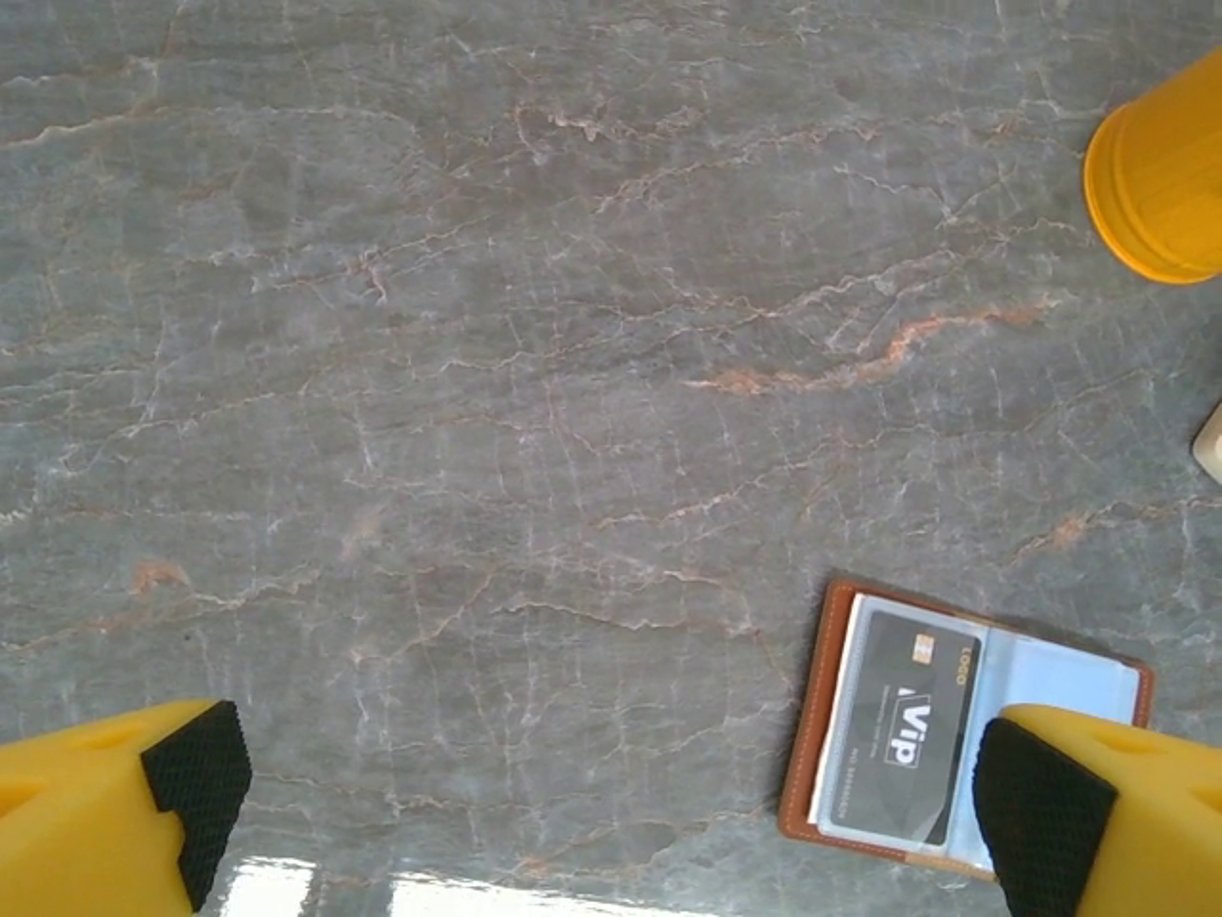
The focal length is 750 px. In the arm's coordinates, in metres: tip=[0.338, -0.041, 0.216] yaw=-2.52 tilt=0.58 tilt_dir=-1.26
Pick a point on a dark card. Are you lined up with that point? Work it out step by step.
Dark card: pixel (898, 726)
Where the gripper would land: (513, 602)
Offset right in the image ≈ 0.154 m
Offset up in the image ≈ -0.053 m
Image right, in the arm's axes = (cos(yaw), sin(yaw)) = (cos(-2.52), sin(-2.52)) = (-0.813, -0.582)
Image up, in the arm's axes = (-sin(yaw), cos(yaw)) = (0.582, -0.813)
Move = offset right × image right + offset up × image up = 0.154 × (-0.813, -0.582) + (-0.053) × (0.582, -0.813) = (-0.156, -0.047) m
Goal = tip + move = (0.338, -0.041) + (-0.156, -0.047) = (0.182, -0.088) m
Distance to move = √((-0.156)² + (-0.047)²) = 0.163 m
Lined up (within 0.02 m)? 0.163 ≥ 0.02, so no
